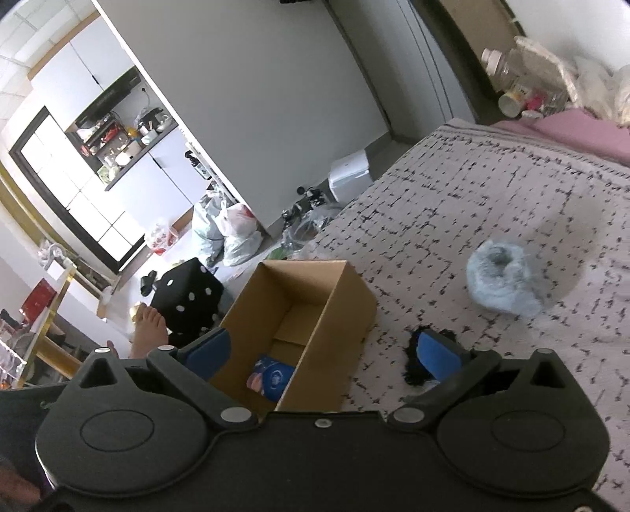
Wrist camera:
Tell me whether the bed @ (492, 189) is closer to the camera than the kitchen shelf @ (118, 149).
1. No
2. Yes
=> 2
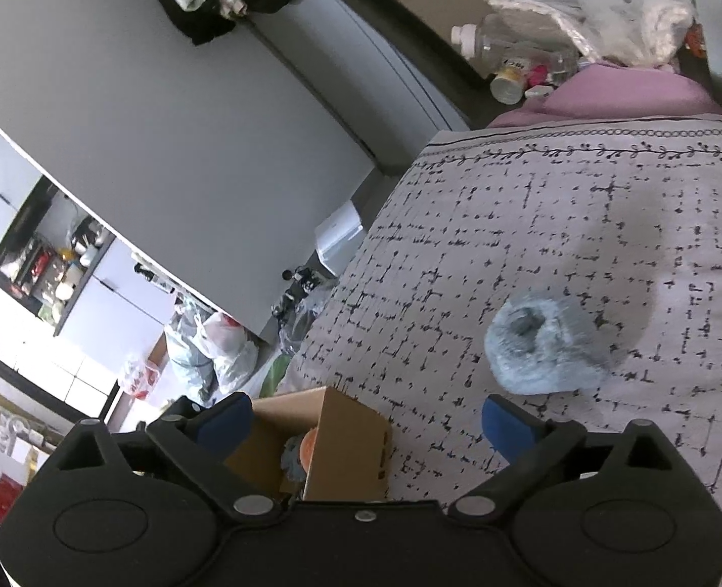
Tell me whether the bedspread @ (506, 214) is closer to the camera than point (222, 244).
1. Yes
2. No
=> 1
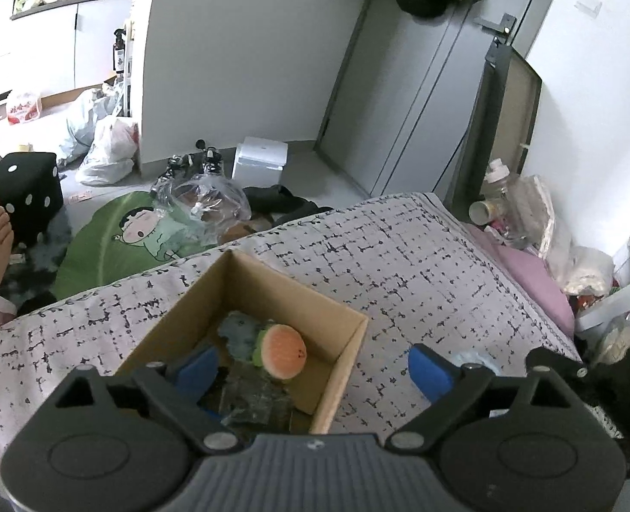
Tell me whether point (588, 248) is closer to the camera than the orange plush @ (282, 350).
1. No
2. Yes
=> 1
